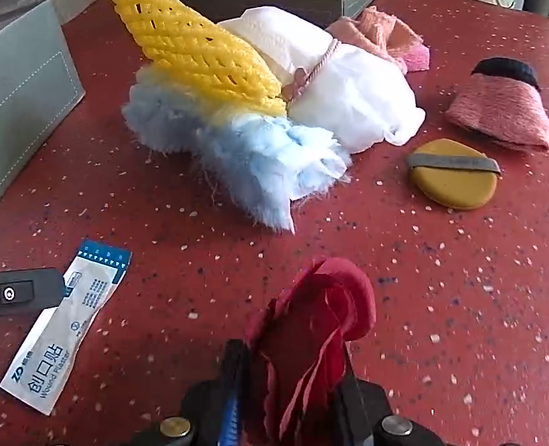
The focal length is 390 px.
The depth of the dark red fabric flower @ [313, 348] is 9 centimetres.
Checking the pink cloth @ [381, 33] against the blue fluffy cloth @ [255, 163], the one with less depth is the blue fluffy cloth.
The yellow powder puff @ [452, 175] appears at a camera distance of 19 centimetres.
